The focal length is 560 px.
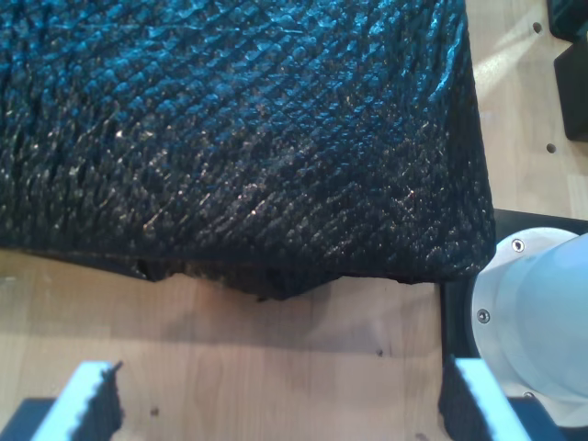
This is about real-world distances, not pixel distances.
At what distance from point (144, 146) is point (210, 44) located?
55 millimetres

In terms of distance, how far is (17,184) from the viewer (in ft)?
0.701

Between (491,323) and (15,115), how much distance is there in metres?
0.274

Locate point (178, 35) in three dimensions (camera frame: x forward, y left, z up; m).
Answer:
(0.239, 0.049, 0.080)

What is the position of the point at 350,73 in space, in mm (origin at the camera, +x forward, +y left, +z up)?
(255, -25, 68)

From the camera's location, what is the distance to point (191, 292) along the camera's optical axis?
0.315 metres

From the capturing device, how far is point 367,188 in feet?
0.796

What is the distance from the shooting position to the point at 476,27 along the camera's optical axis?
16.08 inches

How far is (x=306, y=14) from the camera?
258 mm

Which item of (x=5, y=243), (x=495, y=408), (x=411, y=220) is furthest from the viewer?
(x=411, y=220)

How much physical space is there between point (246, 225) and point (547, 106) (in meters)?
0.281

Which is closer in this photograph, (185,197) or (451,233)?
(185,197)

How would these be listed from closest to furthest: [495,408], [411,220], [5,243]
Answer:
[495,408] → [5,243] → [411,220]

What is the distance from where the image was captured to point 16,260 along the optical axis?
0.298m

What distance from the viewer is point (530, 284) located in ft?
1.092

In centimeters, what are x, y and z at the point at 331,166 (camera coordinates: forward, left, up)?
(24.0, -1.6, 2.5)

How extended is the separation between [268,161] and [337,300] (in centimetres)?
12.9

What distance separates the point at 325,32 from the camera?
258 mm

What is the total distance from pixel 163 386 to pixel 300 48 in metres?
0.186

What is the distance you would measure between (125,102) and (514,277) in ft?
0.828

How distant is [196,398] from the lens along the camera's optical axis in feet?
0.990

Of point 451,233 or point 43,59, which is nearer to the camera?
point 43,59
